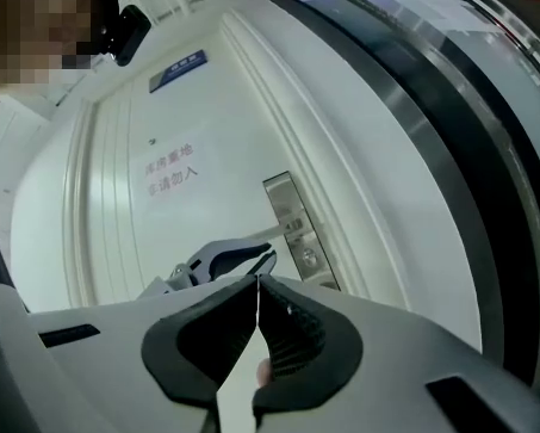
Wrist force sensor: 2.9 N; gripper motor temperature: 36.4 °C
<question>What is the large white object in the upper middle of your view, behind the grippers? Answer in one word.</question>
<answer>Door</answer>
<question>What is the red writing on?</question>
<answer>On the white door.</answer>
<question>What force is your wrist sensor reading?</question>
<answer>My wrist force sensor is reading 2.9 N.</answer>
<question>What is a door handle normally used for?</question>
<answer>It is used to open or close a door.</answer>
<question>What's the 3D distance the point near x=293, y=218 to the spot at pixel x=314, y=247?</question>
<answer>3.0 inches</answer>
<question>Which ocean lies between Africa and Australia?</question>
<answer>The Indian Ocean</answer>
